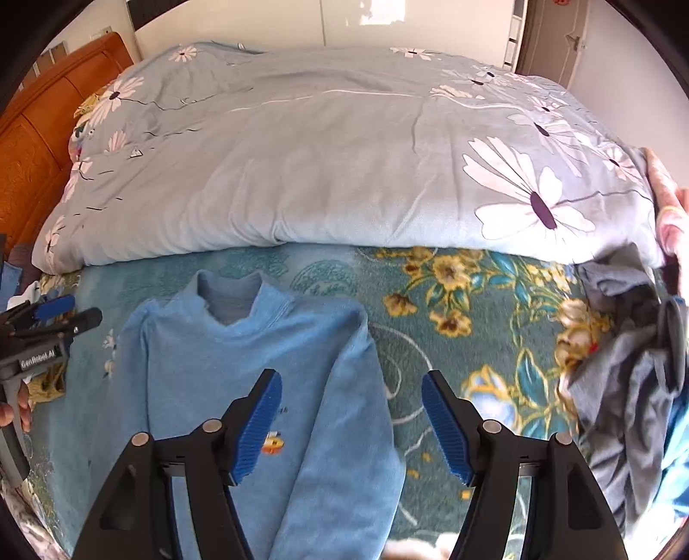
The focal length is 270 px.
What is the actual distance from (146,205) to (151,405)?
0.29m

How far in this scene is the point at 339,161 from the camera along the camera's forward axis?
0.953ft

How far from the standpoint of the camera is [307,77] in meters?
0.51

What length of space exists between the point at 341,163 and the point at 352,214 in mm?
79

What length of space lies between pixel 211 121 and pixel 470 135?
497mm

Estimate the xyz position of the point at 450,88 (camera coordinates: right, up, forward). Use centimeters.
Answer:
(25.3, 53.3, 46.4)

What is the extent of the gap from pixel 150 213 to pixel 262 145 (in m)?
0.20

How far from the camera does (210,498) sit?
44 millimetres

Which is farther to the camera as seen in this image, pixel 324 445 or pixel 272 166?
pixel 272 166

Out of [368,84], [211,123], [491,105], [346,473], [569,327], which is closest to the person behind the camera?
[346,473]

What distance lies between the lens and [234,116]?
0.39 m

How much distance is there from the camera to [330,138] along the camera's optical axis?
1.033ft

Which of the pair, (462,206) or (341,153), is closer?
(462,206)

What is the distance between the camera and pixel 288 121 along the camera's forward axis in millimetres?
353

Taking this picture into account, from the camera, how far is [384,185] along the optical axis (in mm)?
270

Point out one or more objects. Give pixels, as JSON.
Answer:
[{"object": "orange wooden headboard", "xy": [35, 146]}]

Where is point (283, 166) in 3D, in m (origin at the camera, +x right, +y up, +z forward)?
(-0.084, 0.173, 0.299)

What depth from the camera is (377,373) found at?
225mm
